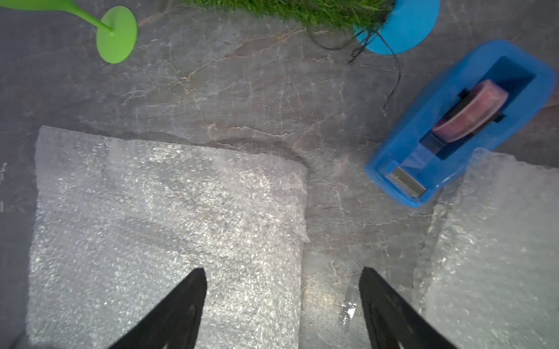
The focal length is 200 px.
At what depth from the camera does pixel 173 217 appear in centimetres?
24.8

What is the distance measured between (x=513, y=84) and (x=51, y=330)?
0.608 m

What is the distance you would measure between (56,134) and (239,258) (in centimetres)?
34.7

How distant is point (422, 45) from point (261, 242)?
24.0 cm

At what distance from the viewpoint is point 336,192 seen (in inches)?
7.86

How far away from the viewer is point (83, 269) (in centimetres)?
28.6

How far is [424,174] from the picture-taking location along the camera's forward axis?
0.153 meters

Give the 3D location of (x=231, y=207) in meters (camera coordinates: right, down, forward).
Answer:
(-0.057, 0.041, 0.228)

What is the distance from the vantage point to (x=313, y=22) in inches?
7.79

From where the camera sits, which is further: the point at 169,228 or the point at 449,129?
the point at 169,228

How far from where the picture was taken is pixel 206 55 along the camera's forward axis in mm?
240

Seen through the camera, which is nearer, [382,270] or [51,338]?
[382,270]

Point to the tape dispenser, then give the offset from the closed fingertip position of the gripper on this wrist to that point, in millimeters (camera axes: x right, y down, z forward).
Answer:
(460, 124), offset (118, -79, 34)

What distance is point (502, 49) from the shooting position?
0.128 meters

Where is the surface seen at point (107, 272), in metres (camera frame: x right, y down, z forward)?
(-0.244, 0.134, 0.274)

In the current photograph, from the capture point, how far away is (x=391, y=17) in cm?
18.3

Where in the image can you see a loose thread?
(399,75)

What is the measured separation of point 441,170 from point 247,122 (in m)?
0.184

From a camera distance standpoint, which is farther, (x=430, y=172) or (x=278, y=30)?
(x=278, y=30)
